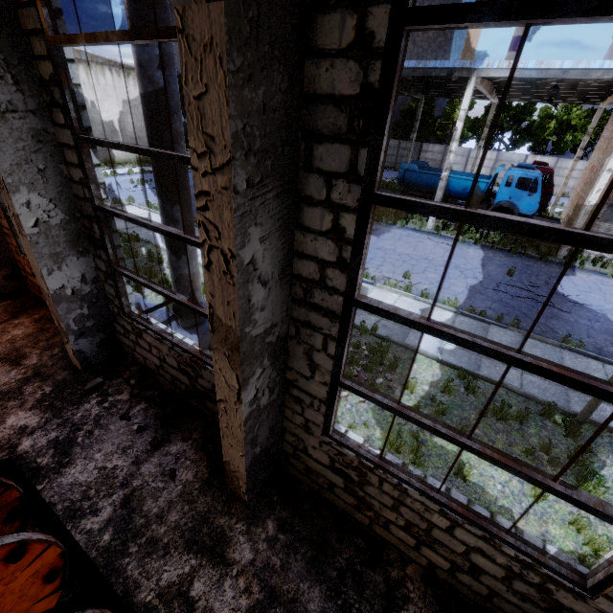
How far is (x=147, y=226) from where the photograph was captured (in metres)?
4.30

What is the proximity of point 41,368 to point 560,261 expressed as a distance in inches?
824

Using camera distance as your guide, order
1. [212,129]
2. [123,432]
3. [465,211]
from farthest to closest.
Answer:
[123,432]
[465,211]
[212,129]

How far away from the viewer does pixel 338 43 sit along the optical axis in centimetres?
210

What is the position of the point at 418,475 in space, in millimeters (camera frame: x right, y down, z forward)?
(1342, 2034, 3688)

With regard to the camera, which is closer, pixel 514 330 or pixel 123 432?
pixel 123 432

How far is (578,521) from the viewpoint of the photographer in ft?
16.3

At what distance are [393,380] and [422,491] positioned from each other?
4.17 m

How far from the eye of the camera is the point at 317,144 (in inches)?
97.2

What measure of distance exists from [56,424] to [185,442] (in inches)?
90.6

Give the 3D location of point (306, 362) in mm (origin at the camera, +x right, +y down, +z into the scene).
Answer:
(-6, 661, 3615)

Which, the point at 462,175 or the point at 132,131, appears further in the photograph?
the point at 132,131

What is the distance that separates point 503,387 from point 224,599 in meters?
7.26

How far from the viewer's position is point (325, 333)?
10.7 feet

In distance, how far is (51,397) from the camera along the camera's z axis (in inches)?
227

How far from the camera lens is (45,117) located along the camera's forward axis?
4.44 metres

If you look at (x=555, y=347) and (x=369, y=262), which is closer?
(x=555, y=347)

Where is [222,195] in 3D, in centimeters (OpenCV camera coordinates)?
(-59, -78, 217)

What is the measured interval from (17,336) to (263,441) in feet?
23.0

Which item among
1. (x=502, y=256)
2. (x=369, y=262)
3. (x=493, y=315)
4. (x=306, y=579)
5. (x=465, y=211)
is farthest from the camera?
(x=502, y=256)

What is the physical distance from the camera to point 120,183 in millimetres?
23203

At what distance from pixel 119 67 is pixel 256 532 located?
37.3 meters

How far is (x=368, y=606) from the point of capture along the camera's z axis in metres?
3.67
